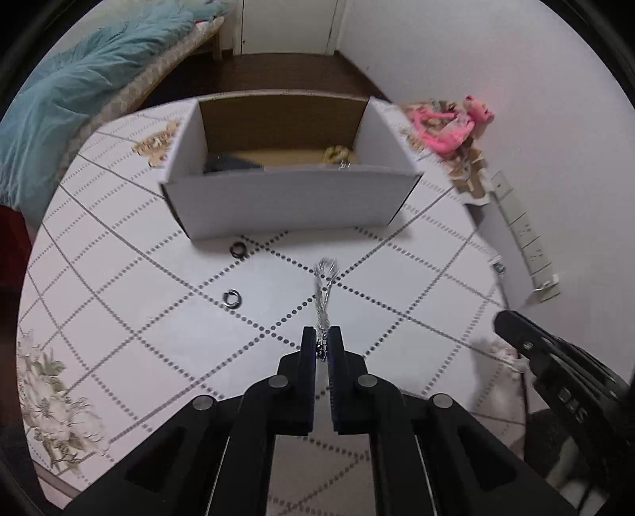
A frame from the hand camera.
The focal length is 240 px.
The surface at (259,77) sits 47.6 inches from the camera.
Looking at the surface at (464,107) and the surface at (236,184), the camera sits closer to the surface at (236,184).
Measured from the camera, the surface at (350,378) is 3.0 inches away.
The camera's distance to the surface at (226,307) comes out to 6.5 inches.
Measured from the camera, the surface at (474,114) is 22.4 inches away.
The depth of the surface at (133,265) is 6.5 inches.
